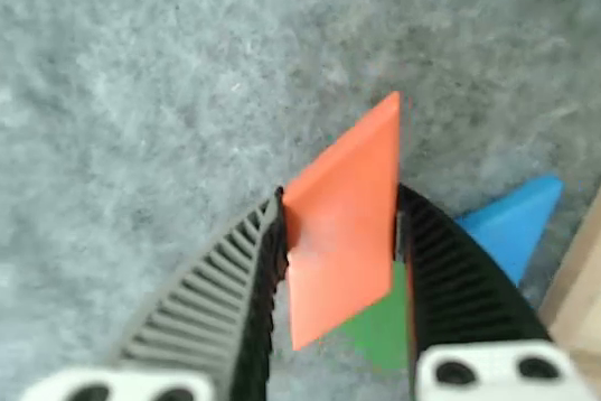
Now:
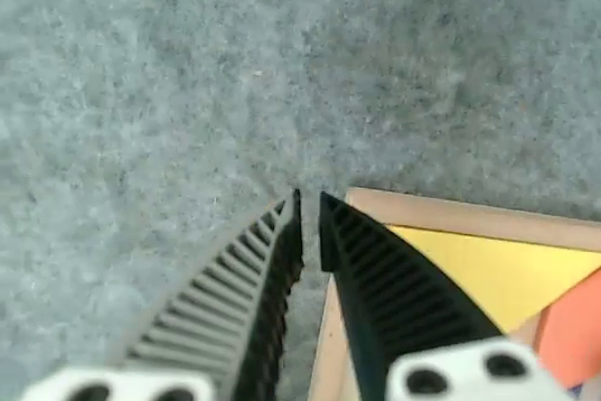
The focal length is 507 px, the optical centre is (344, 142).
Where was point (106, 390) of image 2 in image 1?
on the gripper
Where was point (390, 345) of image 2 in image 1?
on the gripper
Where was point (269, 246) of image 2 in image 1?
on the gripper
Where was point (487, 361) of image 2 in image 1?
on the gripper
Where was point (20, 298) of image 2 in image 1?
[245, 134]
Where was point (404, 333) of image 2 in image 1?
on the gripper
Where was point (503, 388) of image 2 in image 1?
on the gripper
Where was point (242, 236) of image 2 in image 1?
on the gripper
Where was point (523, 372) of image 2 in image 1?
on the gripper
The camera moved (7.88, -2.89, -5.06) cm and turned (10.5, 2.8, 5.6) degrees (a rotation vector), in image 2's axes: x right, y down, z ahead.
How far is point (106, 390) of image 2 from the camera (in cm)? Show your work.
In image 1: it moves with the camera, so can't triangulate
Depth by eye ≈ 7.1 cm
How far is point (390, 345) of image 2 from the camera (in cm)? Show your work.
In image 1: it moves with the camera, so can't triangulate
Depth by eye ≈ 8.3 cm
